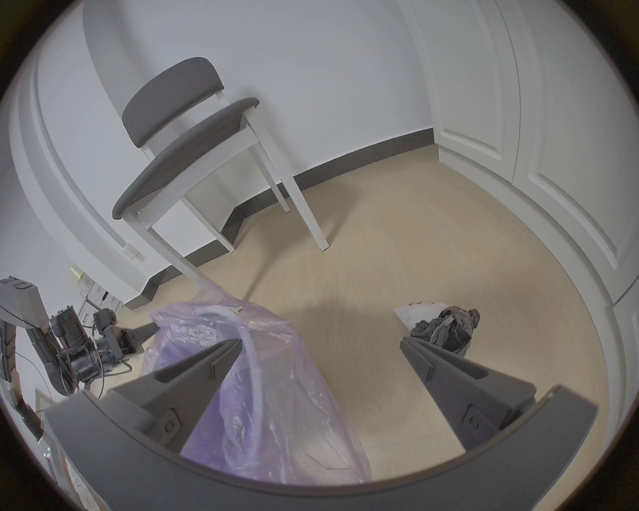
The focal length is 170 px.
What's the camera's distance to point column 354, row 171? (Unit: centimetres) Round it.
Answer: Its depth is about 82 centimetres.
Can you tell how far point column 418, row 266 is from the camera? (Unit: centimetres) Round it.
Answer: Somewhere near 37 centimetres.
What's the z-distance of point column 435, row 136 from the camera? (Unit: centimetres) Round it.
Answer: Estimated at 53 centimetres.
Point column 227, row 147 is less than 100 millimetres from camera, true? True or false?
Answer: false
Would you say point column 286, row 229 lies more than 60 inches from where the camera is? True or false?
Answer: false
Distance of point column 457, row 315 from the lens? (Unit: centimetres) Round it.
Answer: Roughly 16 centimetres from the viewpoint.
